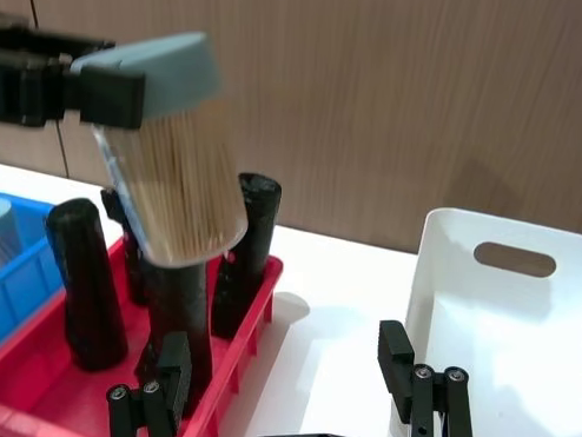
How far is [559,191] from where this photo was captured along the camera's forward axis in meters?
0.530

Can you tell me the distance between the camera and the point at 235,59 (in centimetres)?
55.8

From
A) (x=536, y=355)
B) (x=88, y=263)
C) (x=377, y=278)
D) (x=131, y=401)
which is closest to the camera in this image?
(x=131, y=401)

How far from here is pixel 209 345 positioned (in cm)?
37.8

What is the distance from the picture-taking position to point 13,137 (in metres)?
0.729

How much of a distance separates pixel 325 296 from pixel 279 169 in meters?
0.182

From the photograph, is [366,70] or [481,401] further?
[366,70]

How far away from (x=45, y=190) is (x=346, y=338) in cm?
52.1

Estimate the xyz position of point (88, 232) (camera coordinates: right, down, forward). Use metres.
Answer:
(-0.159, 0.011, 0.360)

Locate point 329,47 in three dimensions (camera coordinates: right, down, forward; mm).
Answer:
(44, -194, 519)

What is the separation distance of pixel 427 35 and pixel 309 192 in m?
0.243

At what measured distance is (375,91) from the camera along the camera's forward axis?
530mm

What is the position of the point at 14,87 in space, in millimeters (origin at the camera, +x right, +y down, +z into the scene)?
(-77, -36, 124)

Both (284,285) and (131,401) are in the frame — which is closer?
(131,401)

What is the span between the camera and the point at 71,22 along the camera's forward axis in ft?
1.959

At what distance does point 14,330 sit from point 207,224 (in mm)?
396

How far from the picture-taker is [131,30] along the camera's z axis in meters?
0.577

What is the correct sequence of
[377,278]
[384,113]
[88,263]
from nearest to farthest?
[88,263] < [384,113] < [377,278]

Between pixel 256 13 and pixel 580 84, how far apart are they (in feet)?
1.151

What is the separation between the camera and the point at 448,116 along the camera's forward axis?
1.711ft

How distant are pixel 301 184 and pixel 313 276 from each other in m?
0.127

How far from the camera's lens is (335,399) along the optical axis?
428mm

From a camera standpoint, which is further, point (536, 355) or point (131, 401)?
point (536, 355)
